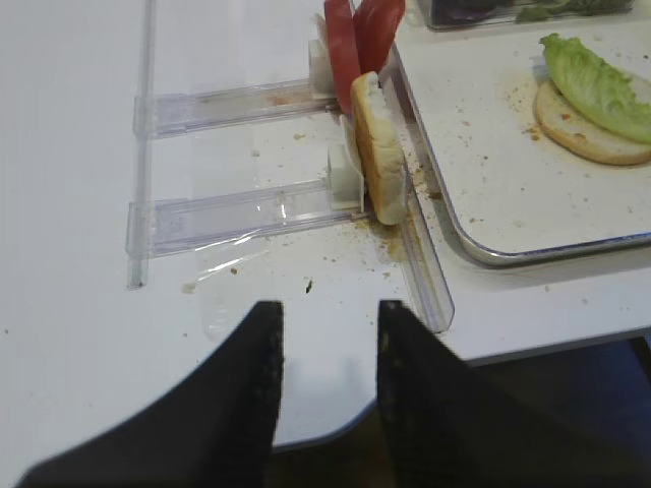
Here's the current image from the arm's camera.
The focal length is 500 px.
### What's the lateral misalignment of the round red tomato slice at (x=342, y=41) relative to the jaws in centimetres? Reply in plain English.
Roughly 1.1 centimetres right for the round red tomato slice at (x=342, y=41).

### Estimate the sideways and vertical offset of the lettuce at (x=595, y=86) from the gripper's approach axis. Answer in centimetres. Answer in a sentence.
The sideways and vertical offset from the gripper's axis to the lettuce at (x=595, y=86) is 18.2 centimetres right and 3.1 centimetres up.

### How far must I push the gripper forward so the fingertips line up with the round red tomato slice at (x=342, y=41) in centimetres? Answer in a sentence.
I'd say 23.5 centimetres.

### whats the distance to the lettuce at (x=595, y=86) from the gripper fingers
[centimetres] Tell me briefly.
Around 30.5 centimetres, I'd say.

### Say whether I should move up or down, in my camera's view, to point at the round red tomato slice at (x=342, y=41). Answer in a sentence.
Shift up.

